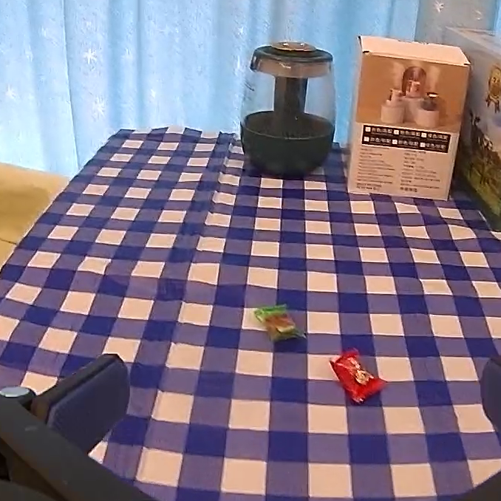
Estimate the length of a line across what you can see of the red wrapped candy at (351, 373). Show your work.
Real size: about 4.2 cm
Edge pixels: (336, 357), (372, 396)
Size in pixels = sqrt((372 - 336)^2 + (396 - 357)^2) = 53 px
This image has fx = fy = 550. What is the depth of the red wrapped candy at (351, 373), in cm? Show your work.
Depth = focal length * real size / size in pixels = 550 * 4.2 / 53 = 43.6 cm
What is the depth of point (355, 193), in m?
0.706
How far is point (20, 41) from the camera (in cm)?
110.3
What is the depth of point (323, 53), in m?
0.706
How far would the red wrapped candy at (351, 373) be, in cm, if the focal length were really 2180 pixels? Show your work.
Depth = focal length * real size / size in pixels = 2180 * 4.2 / 53 = 172.8 cm
